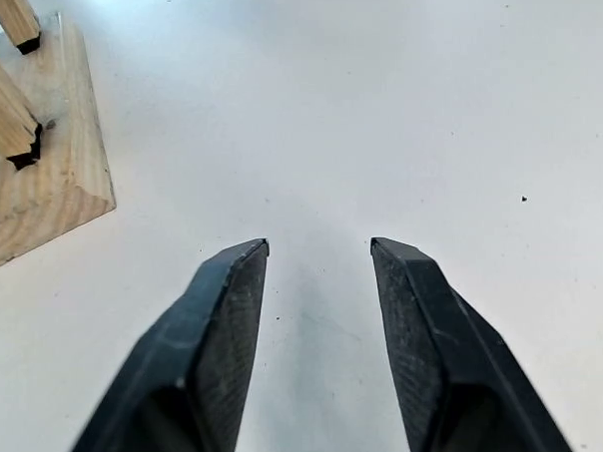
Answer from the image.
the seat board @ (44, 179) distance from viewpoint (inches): 7
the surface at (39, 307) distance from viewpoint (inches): 6
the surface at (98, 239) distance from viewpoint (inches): 7
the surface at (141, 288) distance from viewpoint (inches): 6
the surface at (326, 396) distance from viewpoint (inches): 5
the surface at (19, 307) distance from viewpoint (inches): 6
